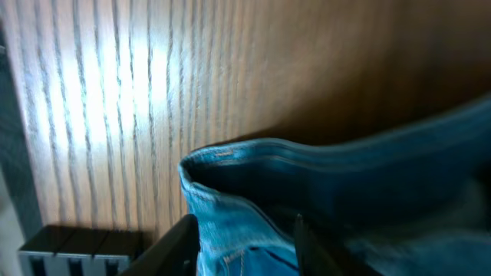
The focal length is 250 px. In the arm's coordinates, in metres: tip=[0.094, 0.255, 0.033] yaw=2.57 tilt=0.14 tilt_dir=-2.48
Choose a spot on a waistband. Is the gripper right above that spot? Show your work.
Waistband: pixel (253, 165)
Going straight down, the gripper lands at: (242, 181)
Error right in the picture: about 0.005 m
Error up in the picture: about 0.008 m
Picture right, in the arm's axes = (cos(yaw), sin(yaw)) = (cos(2.57), sin(2.57)) = (-0.841, 0.541)
Picture up, in the arm's axes = (-sin(yaw), cos(yaw)) = (-0.541, -0.841)
Move = error right * picture right + error up * picture up = 0.005 * (-0.841, 0.541) + 0.008 * (-0.541, -0.841) = (-0.009, -0.004) m
Target = tip + move = (0.094, 0.255) + (-0.009, -0.004) = (0.085, 0.251) m
Distance to move = sqrt((-0.009)^2 + (-0.004)^2) = 0.010 m
Lined up (within 0.02 m)? 0.010 < 0.02, so yes
